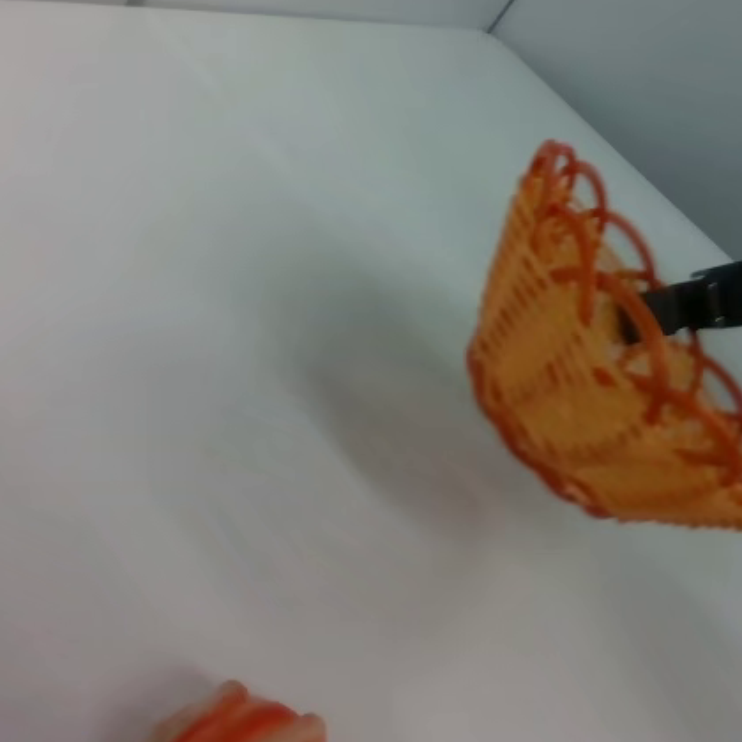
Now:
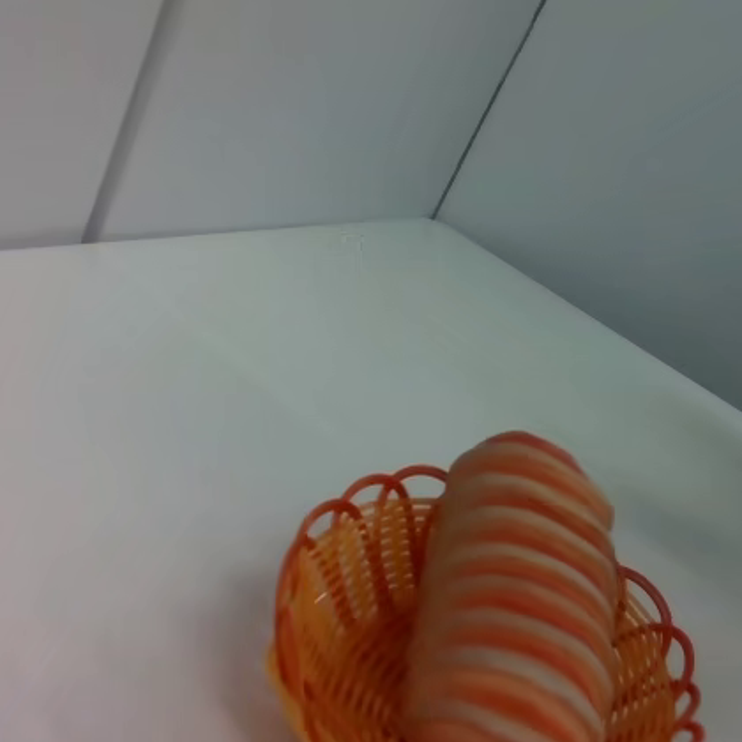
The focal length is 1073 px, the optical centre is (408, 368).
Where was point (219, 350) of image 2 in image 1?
[258, 152]
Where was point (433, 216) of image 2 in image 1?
[489, 30]
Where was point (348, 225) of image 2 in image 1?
[400, 27]
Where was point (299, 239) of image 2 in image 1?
[349, 36]
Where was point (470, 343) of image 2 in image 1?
[510, 180]
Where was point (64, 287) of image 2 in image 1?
[103, 54]
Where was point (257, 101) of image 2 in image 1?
out of view
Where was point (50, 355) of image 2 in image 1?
[85, 132]
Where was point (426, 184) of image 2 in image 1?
out of view
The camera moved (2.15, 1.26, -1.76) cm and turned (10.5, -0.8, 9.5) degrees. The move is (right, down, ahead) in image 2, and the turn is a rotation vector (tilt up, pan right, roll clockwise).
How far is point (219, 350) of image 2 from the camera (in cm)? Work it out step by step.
Match in image 1: (258, 152)
Lens distortion: small
With the camera's turn undone = (258, 152) rotated by (-10.5, 0.8, -9.5) degrees = (259, 377)
Parallax in x = 259 - 219 = 40 px
Pixels from centre = 259 - 408 = -149 px
Depth = (focal length * move right - pixels from centre * move ahead) / parallax = (1073 * 2.15 - (-149) * (-1.76)) / 40 = (2306.95 - 262.24) / 40 = 2044.71 / 40 = 51.1 cm
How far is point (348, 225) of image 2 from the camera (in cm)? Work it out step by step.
Match in image 1: (400, 27)
Lens distortion: small
With the camera's turn undone = (400, 27) rotated by (-10.5, 0.8, -9.5) degrees = (377, 237)
Parallax in x = 377 - 348 = 29 px
Pixels from centre = 377 - 408 = -31 px
Depth = (focal length * move right - pixels from centre * move ahead) / parallax = (1073 * 2.15 - (-31) * (-1.76)) / 29 = (2306.95 - 54.56) / 29 = 2252.39 / 29 = 77.7 cm
